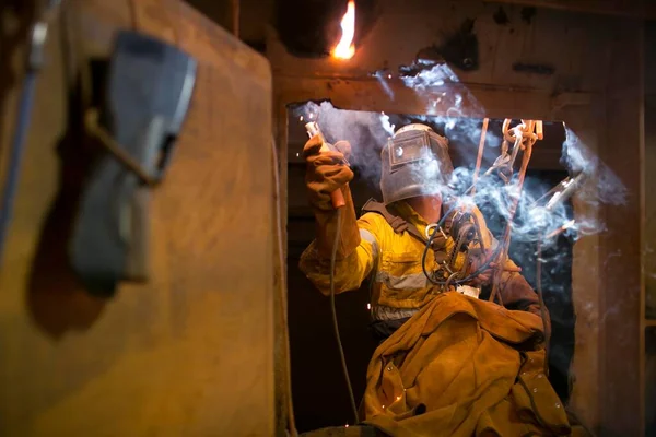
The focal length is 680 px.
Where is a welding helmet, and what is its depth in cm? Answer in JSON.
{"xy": [414, 164], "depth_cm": 301.5}
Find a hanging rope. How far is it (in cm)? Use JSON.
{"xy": [480, 153], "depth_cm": 309.2}
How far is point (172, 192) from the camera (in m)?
1.449
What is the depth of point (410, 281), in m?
2.865
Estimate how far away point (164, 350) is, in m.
1.452
